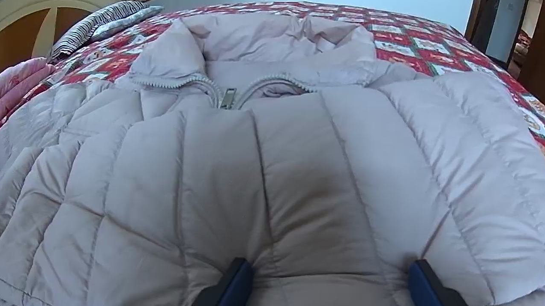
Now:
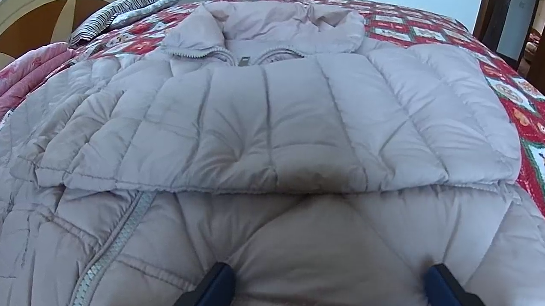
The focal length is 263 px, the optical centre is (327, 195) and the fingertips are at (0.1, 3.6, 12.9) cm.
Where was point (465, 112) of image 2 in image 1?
[516, 197]
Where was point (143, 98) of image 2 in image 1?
[99, 167]
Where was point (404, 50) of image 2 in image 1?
[431, 85]
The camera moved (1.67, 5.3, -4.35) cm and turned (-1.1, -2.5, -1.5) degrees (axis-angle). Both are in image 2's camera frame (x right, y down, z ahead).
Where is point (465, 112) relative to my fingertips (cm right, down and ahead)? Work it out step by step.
Same point in image 1: (516, 197)
Lens distortion: too large to triangulate
Depth by eye: about 15.6 cm
Right of the camera: about 9.5 cm
Down from the camera: about -5.7 cm
Offset = (right, down, depth) - fingertips = (9.5, -5.7, 15.6) - (0.1, 3.6, 12.9) = (9.4, -9.3, 2.7) cm
Between the fingers? no
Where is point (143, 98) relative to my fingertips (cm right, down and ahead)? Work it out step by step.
Same point in image 1: (99, 167)
Lens distortion: too large to triangulate
Depth by eye: about 16.8 cm
Right of the camera: about -15.3 cm
Down from the camera: about -8.1 cm
Offset = (right, down, depth) - fingertips = (-15.3, -8.1, 16.8) - (0.1, 3.6, 12.9) = (-15.4, -11.7, 3.9) cm
Between the fingers? no
